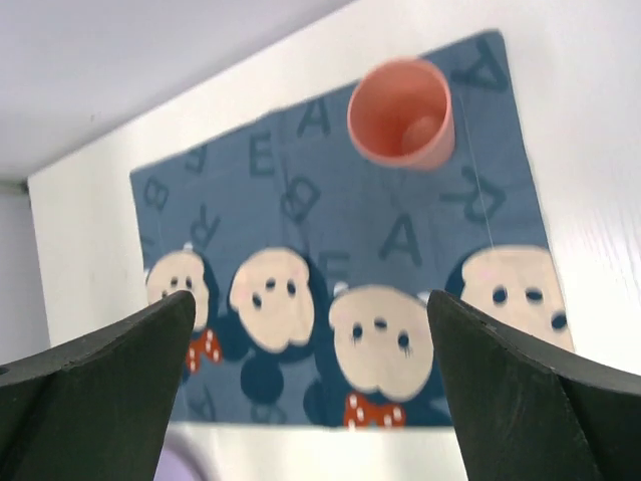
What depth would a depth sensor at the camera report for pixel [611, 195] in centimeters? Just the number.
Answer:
36.5
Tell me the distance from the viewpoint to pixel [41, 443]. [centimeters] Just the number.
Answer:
6.7
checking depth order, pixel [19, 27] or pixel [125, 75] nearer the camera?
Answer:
pixel [19, 27]
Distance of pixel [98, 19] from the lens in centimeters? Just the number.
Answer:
44.4
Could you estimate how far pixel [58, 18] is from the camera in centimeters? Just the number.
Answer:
43.2
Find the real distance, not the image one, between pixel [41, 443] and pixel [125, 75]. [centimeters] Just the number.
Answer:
60.0
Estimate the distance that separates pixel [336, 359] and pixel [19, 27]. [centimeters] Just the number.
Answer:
52.8
